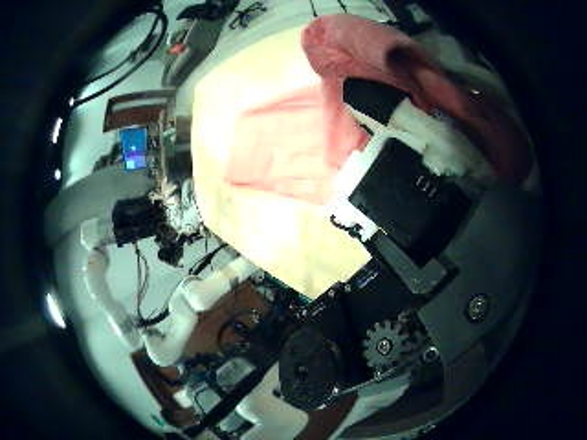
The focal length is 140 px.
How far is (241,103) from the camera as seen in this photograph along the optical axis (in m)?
0.313

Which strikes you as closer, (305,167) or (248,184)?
(305,167)

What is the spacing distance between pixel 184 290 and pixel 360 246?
56.3cm

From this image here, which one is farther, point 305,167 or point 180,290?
point 180,290

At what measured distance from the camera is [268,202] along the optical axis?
369 millimetres

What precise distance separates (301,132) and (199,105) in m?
0.575

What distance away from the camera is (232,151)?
1.280ft

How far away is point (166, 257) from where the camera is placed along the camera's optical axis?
286mm

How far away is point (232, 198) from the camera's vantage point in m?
0.466

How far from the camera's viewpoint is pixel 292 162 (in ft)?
0.953

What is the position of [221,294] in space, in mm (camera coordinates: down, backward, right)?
(281, -425, -246)

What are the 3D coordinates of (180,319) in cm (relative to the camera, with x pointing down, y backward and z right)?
(35.5, -31.5, -37.2)

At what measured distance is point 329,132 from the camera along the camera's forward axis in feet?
0.744

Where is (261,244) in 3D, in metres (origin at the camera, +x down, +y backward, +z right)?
(0.095, -0.450, -0.093)

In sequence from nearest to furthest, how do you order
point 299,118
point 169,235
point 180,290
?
point 299,118
point 169,235
point 180,290

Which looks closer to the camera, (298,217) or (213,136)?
(298,217)

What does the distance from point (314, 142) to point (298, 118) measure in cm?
6.5

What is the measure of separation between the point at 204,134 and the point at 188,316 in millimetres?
694

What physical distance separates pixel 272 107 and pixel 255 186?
8.23 inches

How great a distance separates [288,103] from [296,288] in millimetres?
514

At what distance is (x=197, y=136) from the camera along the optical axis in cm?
50.3

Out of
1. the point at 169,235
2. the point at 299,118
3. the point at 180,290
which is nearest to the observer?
the point at 299,118

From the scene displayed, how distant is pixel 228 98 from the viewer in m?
0.333
